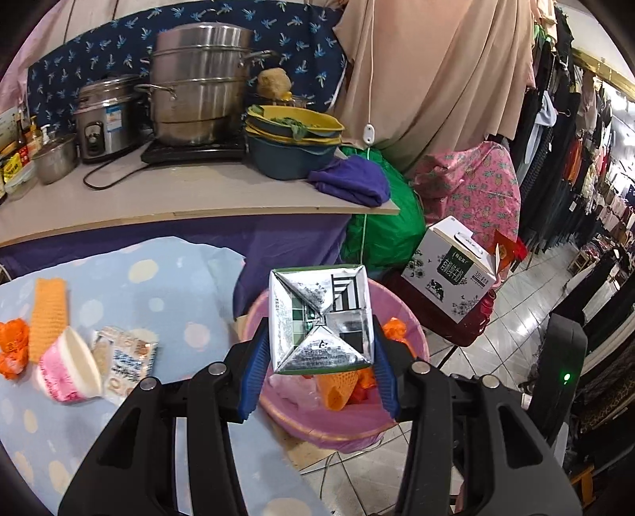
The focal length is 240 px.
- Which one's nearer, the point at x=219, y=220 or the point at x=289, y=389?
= point at x=289, y=389
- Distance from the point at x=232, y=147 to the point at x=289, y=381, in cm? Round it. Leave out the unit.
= 53
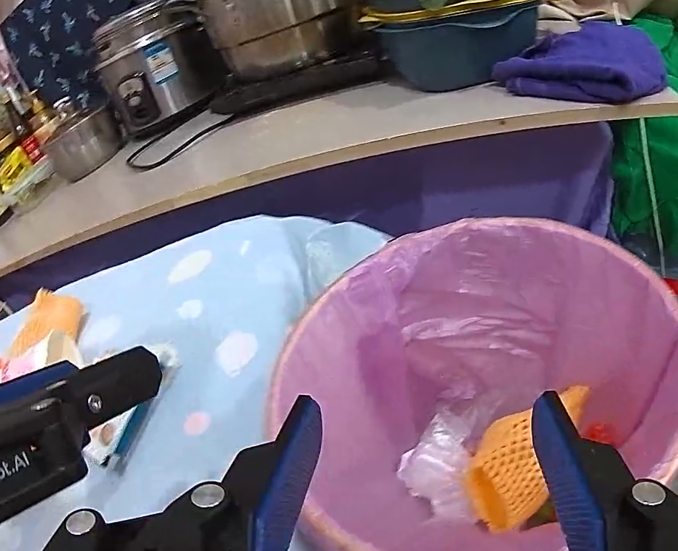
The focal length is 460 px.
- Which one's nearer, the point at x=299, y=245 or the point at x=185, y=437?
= point at x=185, y=437
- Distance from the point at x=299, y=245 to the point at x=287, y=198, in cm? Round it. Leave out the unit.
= 12
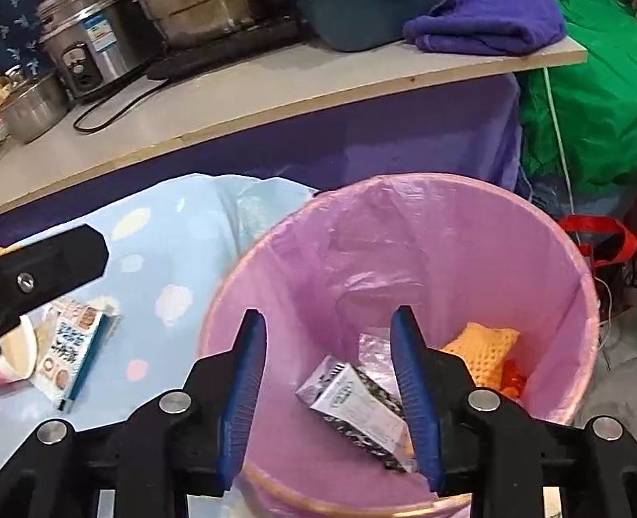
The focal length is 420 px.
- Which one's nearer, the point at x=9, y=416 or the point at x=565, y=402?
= point at x=565, y=402
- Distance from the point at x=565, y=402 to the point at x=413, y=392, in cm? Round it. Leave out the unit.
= 13
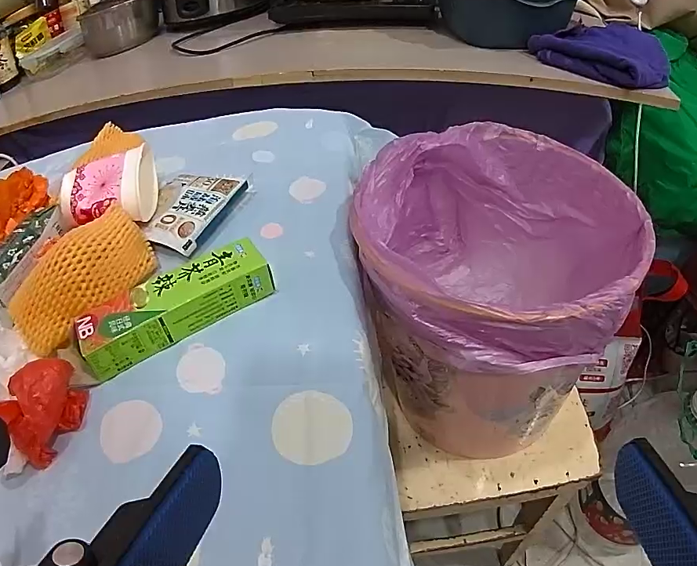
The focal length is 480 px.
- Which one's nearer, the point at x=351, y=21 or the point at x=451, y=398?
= point at x=451, y=398
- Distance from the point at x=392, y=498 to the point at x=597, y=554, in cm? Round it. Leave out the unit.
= 80
